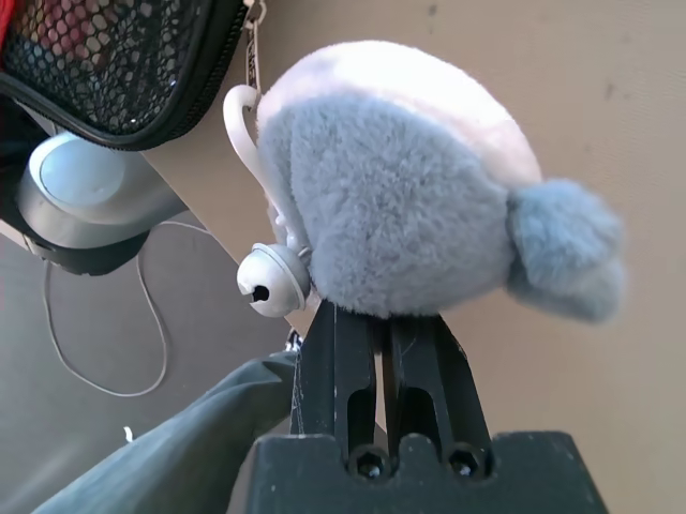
The surface at x=285, y=297 — depth, in centimeters? Answer in a sentence.
Looking through the camera, the surface at x=285, y=297 is about 9.9 centimeters away.

How far does the camera sit from the surface at x=441, y=196, in centimeters? Tell me briefly.
The surface at x=441, y=196 sits 7.5 centimeters from the camera.

Does the surface at x=414, y=170 appear closer to the camera than the surface at x=262, y=217 in this picture? True or false?
true

Please tell me the depth of the surface at x=300, y=122 as seen from the camera. Measure in centimeters. Answer in a sentence.
Looking through the camera, the surface at x=300, y=122 is about 8.4 centimeters away.

Is the surface at x=459, y=288 nearer the camera than the surface at x=234, y=160, or is it the reverse? Answer in a sentence.
Looking at the surface at x=459, y=288 and the surface at x=234, y=160, what sits nearer the lens is the surface at x=459, y=288.

Checking: how far is the surface at x=459, y=288 from the surface at x=300, y=122, in centimeters? Answer in a sentence.
The vector from the surface at x=459, y=288 to the surface at x=300, y=122 has a length of 4.5 centimeters.

